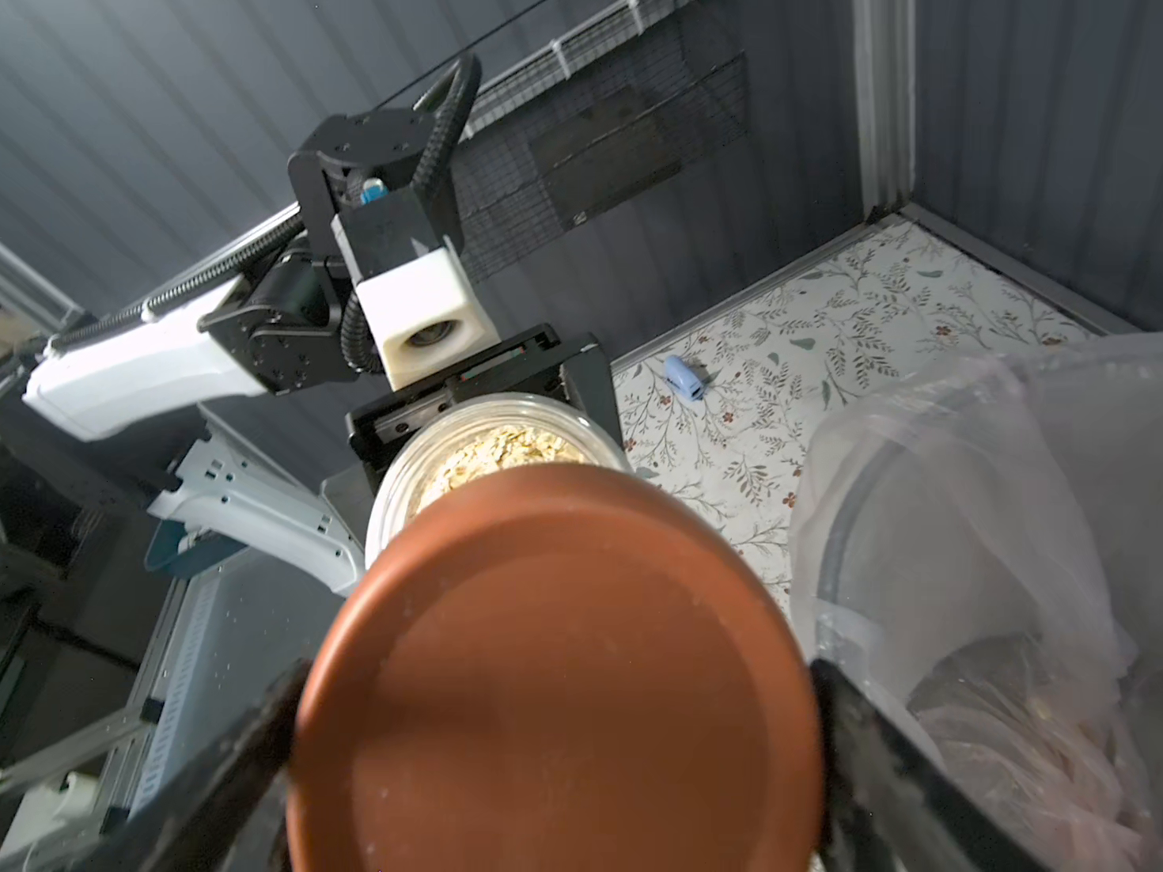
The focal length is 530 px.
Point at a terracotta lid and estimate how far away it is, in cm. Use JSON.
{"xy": [557, 702], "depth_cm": 8.0}
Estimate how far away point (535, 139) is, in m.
0.634
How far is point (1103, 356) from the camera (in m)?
0.231
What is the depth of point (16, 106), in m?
0.520
